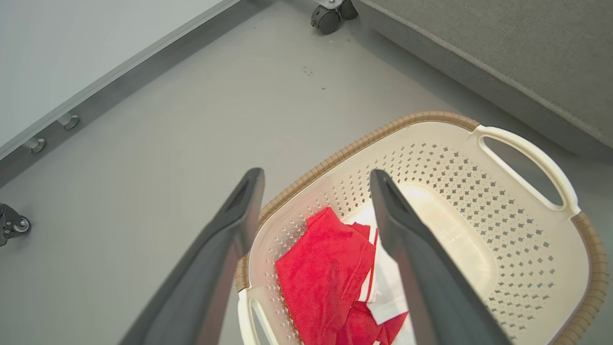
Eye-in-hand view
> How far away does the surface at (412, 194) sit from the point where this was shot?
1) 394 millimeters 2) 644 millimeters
1
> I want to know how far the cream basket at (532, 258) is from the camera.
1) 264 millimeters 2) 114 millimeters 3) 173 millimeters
1
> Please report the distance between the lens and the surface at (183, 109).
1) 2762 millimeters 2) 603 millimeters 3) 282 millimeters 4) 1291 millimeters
2
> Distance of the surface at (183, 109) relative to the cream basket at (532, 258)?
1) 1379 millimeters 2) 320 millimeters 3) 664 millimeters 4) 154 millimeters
3
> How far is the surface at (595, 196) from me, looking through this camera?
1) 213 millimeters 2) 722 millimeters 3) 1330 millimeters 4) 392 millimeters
4
